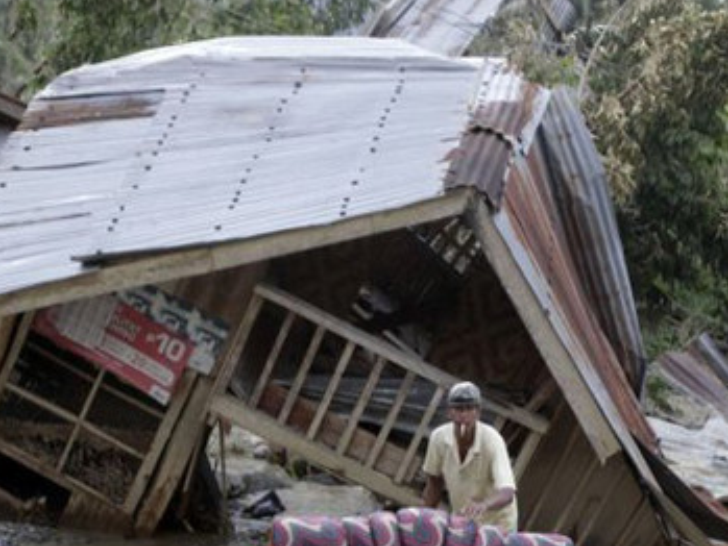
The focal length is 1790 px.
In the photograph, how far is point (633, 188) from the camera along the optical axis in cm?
1875

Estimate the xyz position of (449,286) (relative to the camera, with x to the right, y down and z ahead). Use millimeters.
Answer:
(637, 101, 13407)

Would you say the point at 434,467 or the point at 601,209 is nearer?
the point at 434,467

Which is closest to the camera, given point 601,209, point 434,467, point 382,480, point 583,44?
point 434,467

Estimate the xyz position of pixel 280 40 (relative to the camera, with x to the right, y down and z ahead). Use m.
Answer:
(-0.78, -2.16, 16.67)

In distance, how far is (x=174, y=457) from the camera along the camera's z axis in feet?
41.4

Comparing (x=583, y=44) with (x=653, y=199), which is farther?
(x=583, y=44)

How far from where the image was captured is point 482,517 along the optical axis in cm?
909

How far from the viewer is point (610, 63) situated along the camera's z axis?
2137 cm

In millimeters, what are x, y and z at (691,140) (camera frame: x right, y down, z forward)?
(3533, -1429, 19520)

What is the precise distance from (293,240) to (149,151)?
2139 millimetres

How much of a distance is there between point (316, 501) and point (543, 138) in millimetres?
3742

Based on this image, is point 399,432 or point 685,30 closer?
point 399,432

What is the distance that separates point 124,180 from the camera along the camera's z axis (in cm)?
1244

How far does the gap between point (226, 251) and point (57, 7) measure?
1278 cm

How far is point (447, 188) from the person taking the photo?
1094 cm

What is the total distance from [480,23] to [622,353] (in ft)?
23.6

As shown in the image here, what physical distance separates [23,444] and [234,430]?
5.70 metres

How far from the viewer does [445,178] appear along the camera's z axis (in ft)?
36.4

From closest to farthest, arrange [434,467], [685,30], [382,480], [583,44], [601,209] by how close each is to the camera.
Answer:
[434,467], [382,480], [601,209], [685,30], [583,44]

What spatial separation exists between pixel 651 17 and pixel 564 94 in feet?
16.0

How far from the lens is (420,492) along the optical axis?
12.0 m

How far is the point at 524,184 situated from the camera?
12848 millimetres
